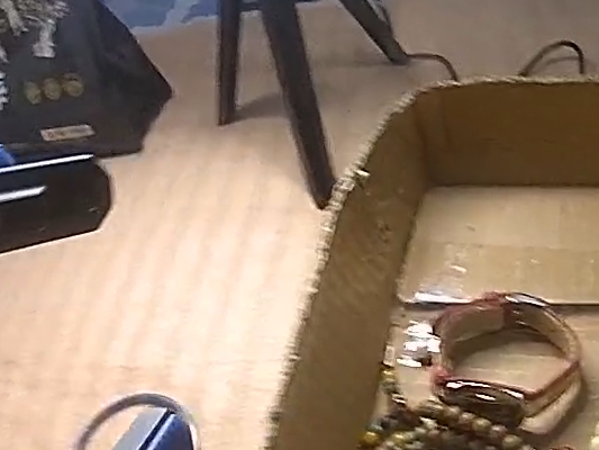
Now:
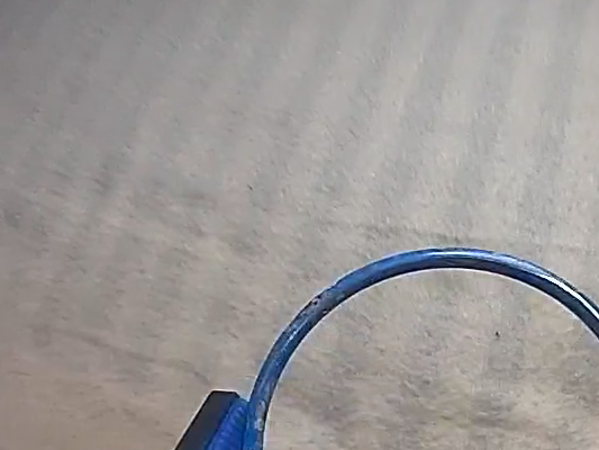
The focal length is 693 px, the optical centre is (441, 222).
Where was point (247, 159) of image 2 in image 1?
[35, 338]
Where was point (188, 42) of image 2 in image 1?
[9, 273]
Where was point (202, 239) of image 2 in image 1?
[12, 385]
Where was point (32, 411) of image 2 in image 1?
out of view
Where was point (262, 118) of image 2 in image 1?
[44, 314]
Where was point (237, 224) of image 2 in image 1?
[28, 374]
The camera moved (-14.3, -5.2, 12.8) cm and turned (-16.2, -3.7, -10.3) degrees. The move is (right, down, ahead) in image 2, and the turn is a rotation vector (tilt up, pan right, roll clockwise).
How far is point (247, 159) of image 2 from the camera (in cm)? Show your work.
In image 1: (35, 338)
Lens distortion: too large to triangulate
Estimated depth ≈ 22.8 cm
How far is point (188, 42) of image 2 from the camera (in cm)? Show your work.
In image 1: (9, 273)
Lens distortion: too large to triangulate
Estimated depth ≈ 25.8 cm
